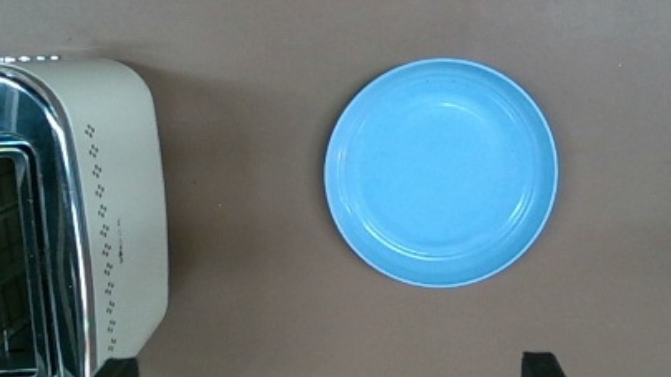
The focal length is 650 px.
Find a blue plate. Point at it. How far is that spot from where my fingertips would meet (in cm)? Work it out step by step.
Where the fingertips would meet: at (335, 370), depth ≈ 16.4 cm
Blue plate: at (442, 160), depth ≈ 55.8 cm
Ahead = object depth - fingertip depth = 55.8 - 16.4 = 39.4 cm
Right of the fingertips ≈ 6.8 cm
Down from the fingertips ≈ -3.3 cm
Distance = √(ahead² + right² + down²) = √(39.4² + 6.8² + (-3.3)²) = 40.1 cm
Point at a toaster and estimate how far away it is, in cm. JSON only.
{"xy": [35, 148], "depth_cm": 37.4}
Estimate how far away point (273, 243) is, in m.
0.570
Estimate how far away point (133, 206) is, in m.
0.465
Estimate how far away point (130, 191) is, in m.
0.459
